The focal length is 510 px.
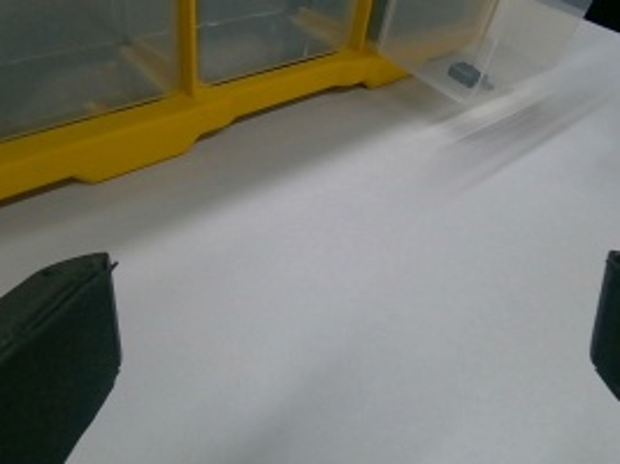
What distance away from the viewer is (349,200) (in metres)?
0.25

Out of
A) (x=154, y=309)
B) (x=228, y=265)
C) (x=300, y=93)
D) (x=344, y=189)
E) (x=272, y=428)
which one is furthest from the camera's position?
(x=300, y=93)

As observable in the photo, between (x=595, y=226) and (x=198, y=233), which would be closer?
(x=198, y=233)

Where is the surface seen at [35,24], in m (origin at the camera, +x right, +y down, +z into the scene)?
(-0.101, -0.076, 0.184)

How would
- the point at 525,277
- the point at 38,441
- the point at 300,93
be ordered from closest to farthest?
the point at 38,441
the point at 525,277
the point at 300,93

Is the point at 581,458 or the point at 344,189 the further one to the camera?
the point at 344,189

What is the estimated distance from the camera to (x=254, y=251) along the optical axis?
8.32 inches

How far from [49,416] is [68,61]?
173 mm

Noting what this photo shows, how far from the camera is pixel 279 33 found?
10.67 inches

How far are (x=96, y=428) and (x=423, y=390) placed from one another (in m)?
0.11

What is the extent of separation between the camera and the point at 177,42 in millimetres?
230

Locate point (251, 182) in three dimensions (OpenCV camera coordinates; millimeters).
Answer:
(-28, -24, 245)

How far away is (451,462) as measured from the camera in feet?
0.51

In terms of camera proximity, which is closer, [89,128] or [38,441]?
[38,441]

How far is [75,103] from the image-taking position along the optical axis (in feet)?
0.70

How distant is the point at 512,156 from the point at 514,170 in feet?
0.05

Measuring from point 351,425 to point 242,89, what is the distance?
0.18m

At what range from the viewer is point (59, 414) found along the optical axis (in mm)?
71

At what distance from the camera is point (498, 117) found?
332 millimetres

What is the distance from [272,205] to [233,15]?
95mm

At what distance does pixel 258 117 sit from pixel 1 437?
0.812 feet

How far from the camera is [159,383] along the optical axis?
161mm

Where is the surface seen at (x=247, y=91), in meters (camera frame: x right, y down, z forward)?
(-0.033, -0.073, 0.264)
